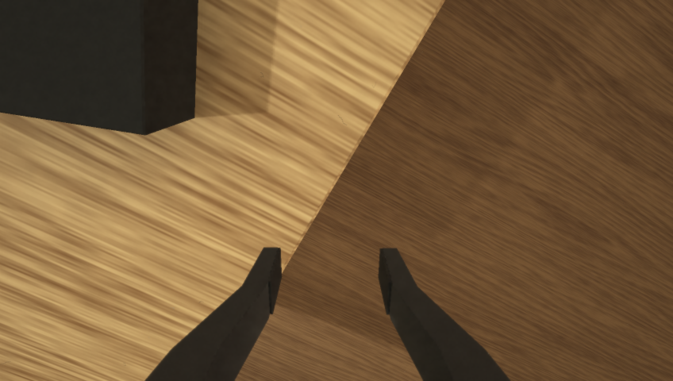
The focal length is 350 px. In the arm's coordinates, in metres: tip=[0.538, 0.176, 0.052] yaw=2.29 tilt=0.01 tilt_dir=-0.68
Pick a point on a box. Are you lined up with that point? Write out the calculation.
Box: pixel (100, 62)
Going straight down, the gripper lands at: (331, 186)
Error right in the image ~ -0.084 m
Error up in the image ~ 0.065 m
Image right, in the arm's axes = (cos(yaw), sin(yaw)) = (cos(2.29), sin(2.29)) = (-0.659, 0.752)
Image up, in the arm's axes = (-sin(yaw), cos(yaw)) = (-0.752, -0.659)
Move = error right * image right + error up * image up = -0.084 * (-0.659, 0.752) + 0.065 * (-0.752, -0.659) = (0.006, -0.106) m
Target = tip + move = (0.538, 0.176) + (0.006, -0.106) = (0.544, 0.070) m
Length of the move = sqrt(0.006**2 + (-0.106)**2) = 0.106 m
Lined up (within 0.02 m)? 0.106 >= 0.02, so no
